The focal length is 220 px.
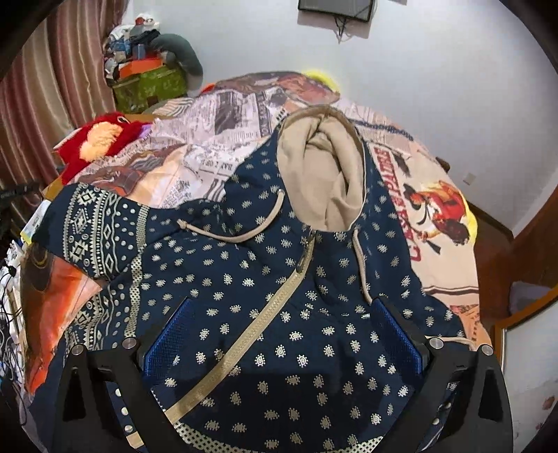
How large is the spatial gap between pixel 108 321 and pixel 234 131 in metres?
0.449

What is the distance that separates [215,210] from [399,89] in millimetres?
1313

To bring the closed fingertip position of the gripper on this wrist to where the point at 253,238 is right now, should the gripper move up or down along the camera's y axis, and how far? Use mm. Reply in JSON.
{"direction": "up", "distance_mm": 33}

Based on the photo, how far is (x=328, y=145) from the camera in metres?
0.304

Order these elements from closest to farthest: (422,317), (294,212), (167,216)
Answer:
(422,317)
(294,212)
(167,216)

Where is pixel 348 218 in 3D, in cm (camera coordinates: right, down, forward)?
(7.3, -1.8, 22.6)

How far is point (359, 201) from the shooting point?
23.4cm

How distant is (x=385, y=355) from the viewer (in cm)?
16.7

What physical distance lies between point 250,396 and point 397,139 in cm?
56.6

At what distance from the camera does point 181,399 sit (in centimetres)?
13.1

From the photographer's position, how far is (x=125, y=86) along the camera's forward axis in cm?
90.2

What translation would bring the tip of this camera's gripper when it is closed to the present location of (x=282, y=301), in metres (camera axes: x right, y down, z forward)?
(0.000, 0.031, 0.083)

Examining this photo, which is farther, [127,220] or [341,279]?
[127,220]

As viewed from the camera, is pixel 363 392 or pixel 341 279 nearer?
pixel 363 392

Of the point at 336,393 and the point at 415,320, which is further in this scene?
the point at 415,320

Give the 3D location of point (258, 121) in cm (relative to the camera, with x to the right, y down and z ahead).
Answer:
(-5.4, -27.2, 45.9)

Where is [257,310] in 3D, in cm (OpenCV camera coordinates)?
(-2.4, 7.6, 20.5)

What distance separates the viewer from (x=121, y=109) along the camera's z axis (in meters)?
1.067

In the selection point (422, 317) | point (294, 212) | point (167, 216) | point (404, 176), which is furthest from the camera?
point (404, 176)

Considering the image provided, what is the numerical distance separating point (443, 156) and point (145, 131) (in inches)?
65.56

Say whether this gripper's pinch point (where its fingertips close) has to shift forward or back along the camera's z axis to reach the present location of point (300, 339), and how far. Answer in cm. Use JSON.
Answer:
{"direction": "forward", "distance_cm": 5.4}

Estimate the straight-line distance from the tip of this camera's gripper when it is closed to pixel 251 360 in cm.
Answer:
9.1

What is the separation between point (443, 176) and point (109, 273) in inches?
25.71

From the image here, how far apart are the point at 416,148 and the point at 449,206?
0.604 ft

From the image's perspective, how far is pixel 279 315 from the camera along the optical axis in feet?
0.659

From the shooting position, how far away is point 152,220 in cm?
29.6

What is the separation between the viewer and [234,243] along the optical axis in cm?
25.6
